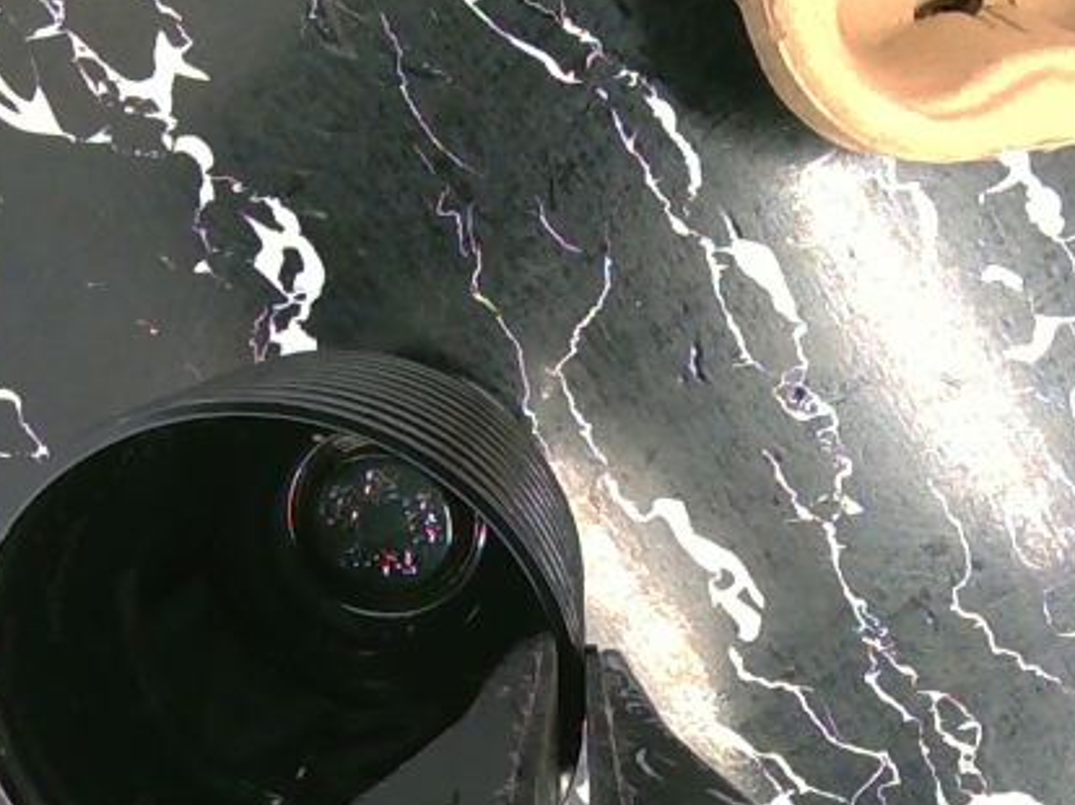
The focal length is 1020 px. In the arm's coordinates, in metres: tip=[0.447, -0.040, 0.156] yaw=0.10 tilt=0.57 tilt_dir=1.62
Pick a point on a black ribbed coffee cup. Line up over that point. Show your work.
Black ribbed coffee cup: pixel (250, 632)
Spot straight below the gripper: (577, 667)
Gap right in the picture ~ -0.066 m
Gap up in the picture ~ -0.019 m, after correcting for the viewing angle (in raw pixels, the point is above the landing spot)
Picture right, in the arm's axes = (cos(yaw), sin(yaw)) = (cos(0.10), sin(0.10)) = (0.995, 0.100)
Picture up, in the arm's axes = (-sin(yaw), cos(yaw)) = (-0.100, 0.995)
Move = gap right * picture right + gap up * picture up = -0.066 * (0.995, 0.100) + (-0.019) * (-0.100, 0.995) = (-0.064, -0.026) m
Goal = tip + move = (0.447, -0.040) + (-0.064, -0.026) = (0.383, -0.066) m
Distance to move = sqrt((-0.064)**2 + (-0.026)**2) = 0.069 m
Lined up before the move (within 0.02 m)? 0.069 >= 0.02, so no
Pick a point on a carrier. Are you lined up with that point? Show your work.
Carrier: pixel (1029, 22)
Spot straight below the gripper: (577, 667)
Gap right in the picture ~ 0.098 m
Gap up in the picture ~ 0.106 m
Picture right, in the arm's axes = (cos(yaw), sin(yaw)) = (cos(0.10), sin(0.10)) = (0.995, 0.100)
Picture up, in the arm's axes = (-sin(yaw), cos(yaw)) = (-0.100, 0.995)
Move = gap right * picture right + gap up * picture up = 0.098 * (0.995, 0.100) + 0.106 * (-0.100, 0.995) = (0.087, 0.115) m
Goal = tip + move = (0.447, -0.040) + (0.087, 0.115) = (0.534, 0.075) m
Distance to move = sqrt(0.087**2 + 0.115**2) = 0.144 m
Lined up (within 0.02 m)? 0.144 >= 0.02, so no
